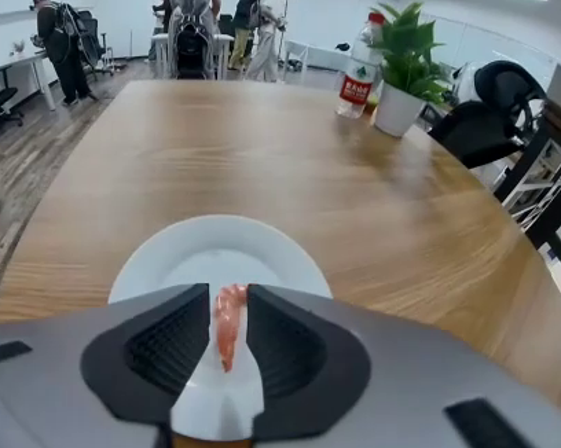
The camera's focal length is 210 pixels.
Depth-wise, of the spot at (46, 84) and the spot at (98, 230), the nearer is the spot at (98, 230).
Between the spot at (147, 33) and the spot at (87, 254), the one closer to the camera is the spot at (87, 254).
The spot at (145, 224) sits 19.4 centimeters from the camera.
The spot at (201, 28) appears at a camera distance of 117.0 centimeters.
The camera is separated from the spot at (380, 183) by 34.5 centimeters.
